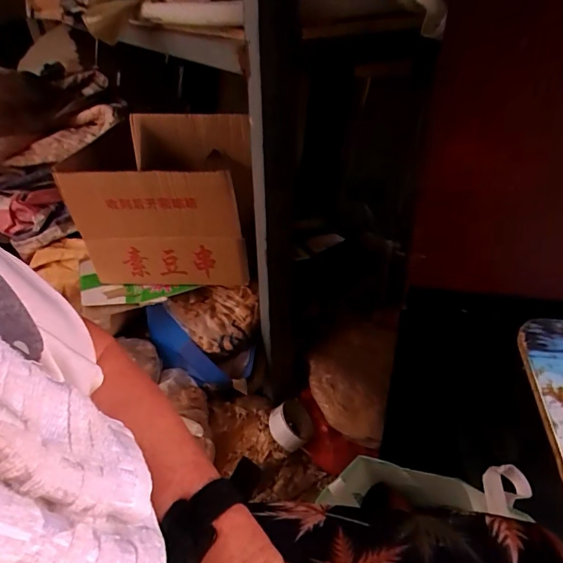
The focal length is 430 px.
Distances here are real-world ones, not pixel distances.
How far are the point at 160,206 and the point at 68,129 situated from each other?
0.530 metres

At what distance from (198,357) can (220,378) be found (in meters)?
0.058

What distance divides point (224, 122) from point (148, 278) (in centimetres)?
34.3

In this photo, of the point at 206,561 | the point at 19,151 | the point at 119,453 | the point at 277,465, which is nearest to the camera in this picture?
the point at 119,453

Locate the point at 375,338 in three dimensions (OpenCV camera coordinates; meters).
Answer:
(0.198, 0.121, 0.908)

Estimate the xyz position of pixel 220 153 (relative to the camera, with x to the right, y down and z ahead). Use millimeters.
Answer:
(-127, -266, 893)

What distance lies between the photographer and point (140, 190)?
662mm

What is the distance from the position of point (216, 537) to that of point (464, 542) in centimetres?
20.0

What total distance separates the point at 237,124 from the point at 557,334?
643 millimetres

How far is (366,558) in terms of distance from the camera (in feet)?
1.119

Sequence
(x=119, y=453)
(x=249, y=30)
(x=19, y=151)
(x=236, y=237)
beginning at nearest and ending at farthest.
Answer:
(x=119, y=453) → (x=249, y=30) → (x=236, y=237) → (x=19, y=151)

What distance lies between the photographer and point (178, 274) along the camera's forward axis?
775 millimetres

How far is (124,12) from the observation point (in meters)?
0.742

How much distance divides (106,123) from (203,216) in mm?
605

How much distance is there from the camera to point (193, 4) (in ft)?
1.986

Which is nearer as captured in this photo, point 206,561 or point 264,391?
point 206,561

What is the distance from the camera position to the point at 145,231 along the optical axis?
2.350ft

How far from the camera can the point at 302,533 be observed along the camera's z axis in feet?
1.210

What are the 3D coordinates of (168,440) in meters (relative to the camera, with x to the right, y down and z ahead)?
(-0.080, 0.113, 0.305)

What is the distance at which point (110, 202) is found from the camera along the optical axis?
67.9 cm

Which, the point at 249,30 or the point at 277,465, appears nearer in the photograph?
the point at 249,30

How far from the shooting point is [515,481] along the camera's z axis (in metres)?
0.617

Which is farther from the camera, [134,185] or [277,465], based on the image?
[277,465]
